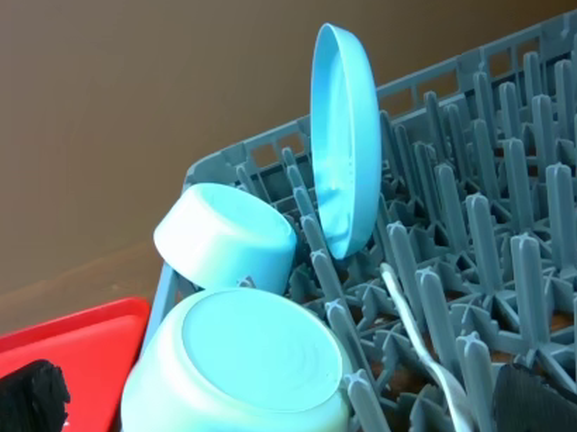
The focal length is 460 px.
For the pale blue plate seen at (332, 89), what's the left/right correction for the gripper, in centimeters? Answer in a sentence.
Taken left-right from the claw, the pale blue plate seen at (332, 89) is located 4.8 centimeters to the right.
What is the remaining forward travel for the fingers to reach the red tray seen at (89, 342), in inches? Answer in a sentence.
Only counting the approach direction, the red tray seen at (89, 342) is forward of the fingertip plane by 12.0 inches.
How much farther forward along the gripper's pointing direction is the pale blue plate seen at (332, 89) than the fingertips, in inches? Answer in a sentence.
In the pointing direction, the distance still to close between the jaws and the pale blue plate seen at (332, 89) is 14.0 inches.
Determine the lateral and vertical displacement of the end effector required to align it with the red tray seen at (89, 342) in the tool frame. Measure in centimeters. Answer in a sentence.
To center the red tray seen at (89, 342) on the tool axis, the gripper moves 19.8 centimeters to the left and 24.6 centimeters down.
